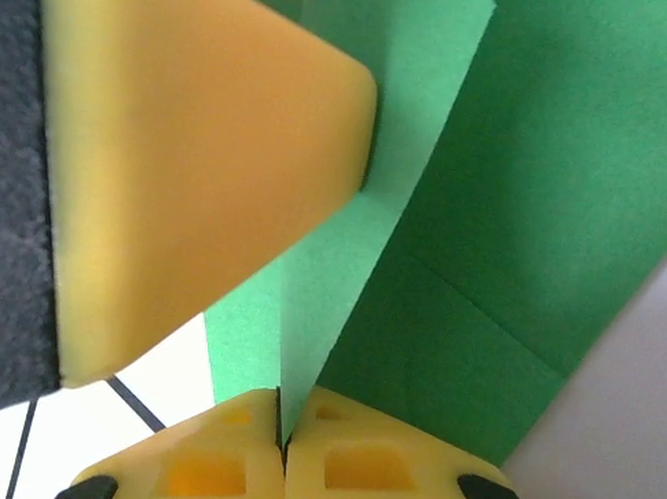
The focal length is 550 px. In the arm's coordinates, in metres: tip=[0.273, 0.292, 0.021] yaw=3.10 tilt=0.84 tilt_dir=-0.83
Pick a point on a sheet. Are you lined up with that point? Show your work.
Sheet: at (549, 90)
Where the gripper would land if it went straight down: (317, 407)
Offset right in the picture ~ 0.043 m
Offset up in the picture ~ 0.051 m
Picture right, in the arm's axes = (cos(yaw), sin(yaw)) = (cos(3.10), sin(3.10)) = (-0.999, 0.042)
Picture up, in the arm's axes = (-sin(yaw), cos(yaw)) = (-0.042, -0.999)
Move = offset right * picture right + offset up * picture up = 0.043 * (-0.999, 0.042) + 0.051 * (-0.042, -0.999) = (-0.045, -0.049) m
Target = tip + move = (0.273, 0.292) + (-0.045, -0.049) = (0.228, 0.243) m
Distance to move = sqrt((-0.045)**2 + (-0.049)**2) = 0.067 m
Lined up (within 0.02 m)? 0.067 >= 0.02, so no
